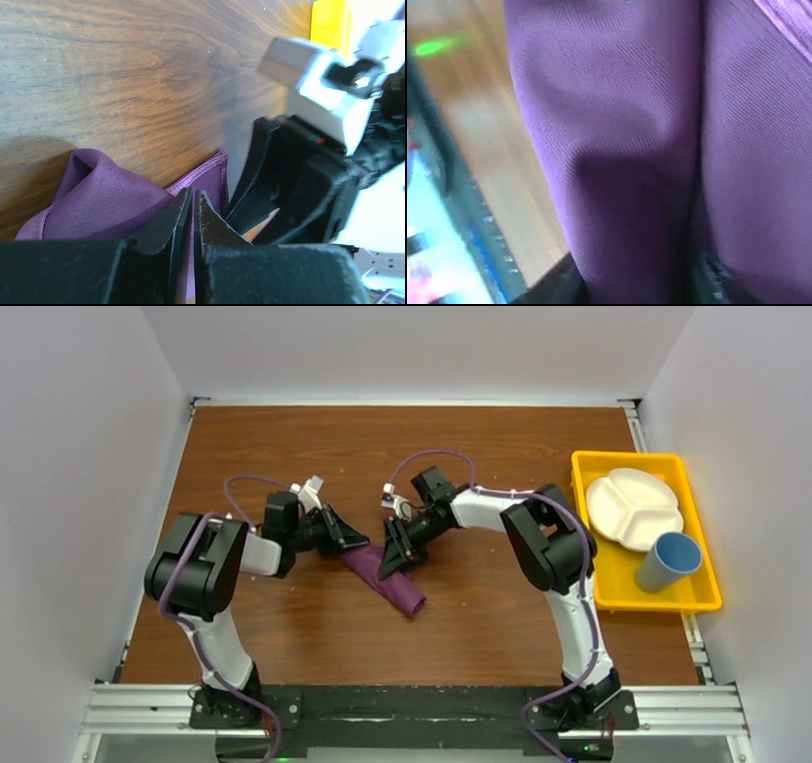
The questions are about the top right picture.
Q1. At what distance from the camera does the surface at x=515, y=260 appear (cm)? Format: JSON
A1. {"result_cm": 35.3}

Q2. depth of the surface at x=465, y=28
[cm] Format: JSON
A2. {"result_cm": 26.7}

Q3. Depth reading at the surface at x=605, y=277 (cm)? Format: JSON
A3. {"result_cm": 12.3}

